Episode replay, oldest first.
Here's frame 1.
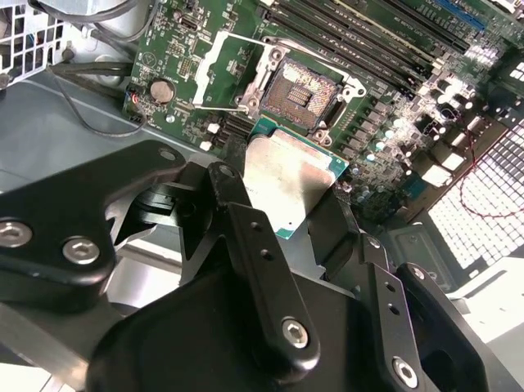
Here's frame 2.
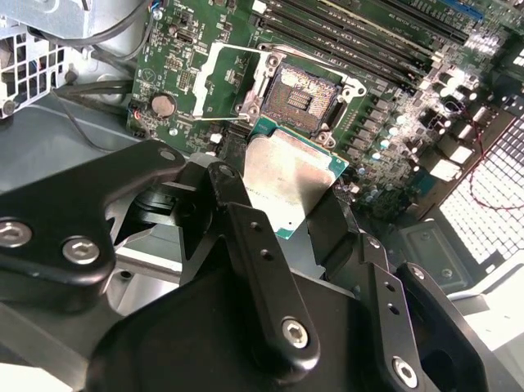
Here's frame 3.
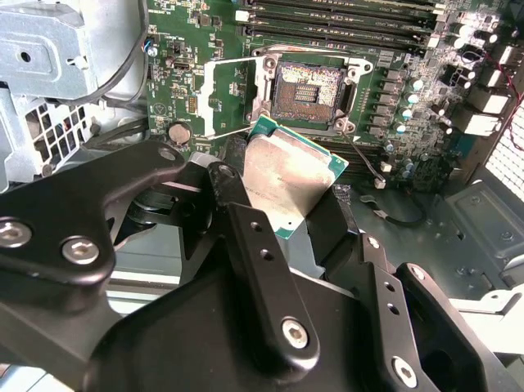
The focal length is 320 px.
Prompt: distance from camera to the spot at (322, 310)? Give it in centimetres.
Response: 8.2 cm

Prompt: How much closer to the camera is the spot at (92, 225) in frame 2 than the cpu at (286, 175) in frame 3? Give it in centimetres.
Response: 7.5 cm

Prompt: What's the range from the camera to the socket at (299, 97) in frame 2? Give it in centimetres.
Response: 28.9 cm

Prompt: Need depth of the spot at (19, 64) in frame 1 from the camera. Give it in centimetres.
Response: 23.5 cm

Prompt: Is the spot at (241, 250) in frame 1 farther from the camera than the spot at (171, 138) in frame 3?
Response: no

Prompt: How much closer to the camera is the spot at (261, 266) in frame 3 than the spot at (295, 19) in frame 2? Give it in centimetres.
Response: 17.6 cm

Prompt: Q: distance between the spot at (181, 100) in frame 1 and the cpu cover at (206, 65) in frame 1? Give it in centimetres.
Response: 4.0 cm

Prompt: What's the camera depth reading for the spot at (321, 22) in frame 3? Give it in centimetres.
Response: 25.3 cm

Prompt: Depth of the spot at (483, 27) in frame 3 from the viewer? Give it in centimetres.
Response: 25.4 cm

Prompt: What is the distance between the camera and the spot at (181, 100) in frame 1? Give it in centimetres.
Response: 30.0 cm

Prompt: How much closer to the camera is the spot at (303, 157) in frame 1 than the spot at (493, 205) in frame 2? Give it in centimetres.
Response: 12.2 cm

